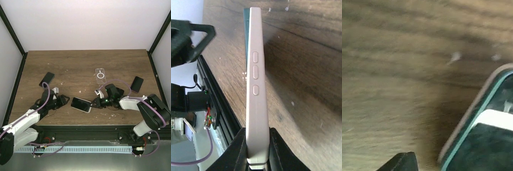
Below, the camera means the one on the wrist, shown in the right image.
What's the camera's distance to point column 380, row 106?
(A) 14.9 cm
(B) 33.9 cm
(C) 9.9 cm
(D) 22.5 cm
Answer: A
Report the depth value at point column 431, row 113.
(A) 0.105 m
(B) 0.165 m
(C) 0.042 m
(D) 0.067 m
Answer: B
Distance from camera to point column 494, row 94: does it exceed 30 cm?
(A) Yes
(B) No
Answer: B
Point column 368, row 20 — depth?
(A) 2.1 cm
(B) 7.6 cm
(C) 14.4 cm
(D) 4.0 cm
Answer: C
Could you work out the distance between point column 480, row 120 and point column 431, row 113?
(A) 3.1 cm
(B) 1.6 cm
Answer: A
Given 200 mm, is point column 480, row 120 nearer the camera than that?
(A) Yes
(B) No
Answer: A
